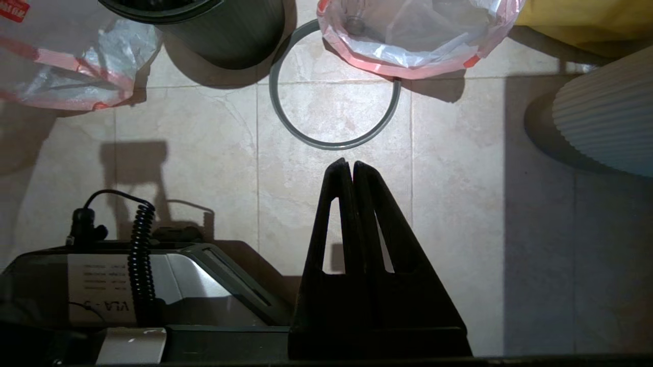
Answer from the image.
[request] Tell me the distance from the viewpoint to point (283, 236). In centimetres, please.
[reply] 66.0 centimetres
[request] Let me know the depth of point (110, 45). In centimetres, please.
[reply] 61.7 centimetres
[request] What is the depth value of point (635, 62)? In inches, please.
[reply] 15.2 inches
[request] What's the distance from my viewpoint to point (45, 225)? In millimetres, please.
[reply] 708 millimetres
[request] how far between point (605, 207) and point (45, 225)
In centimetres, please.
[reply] 113.3 centimetres
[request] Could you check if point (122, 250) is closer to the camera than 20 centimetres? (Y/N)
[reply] N
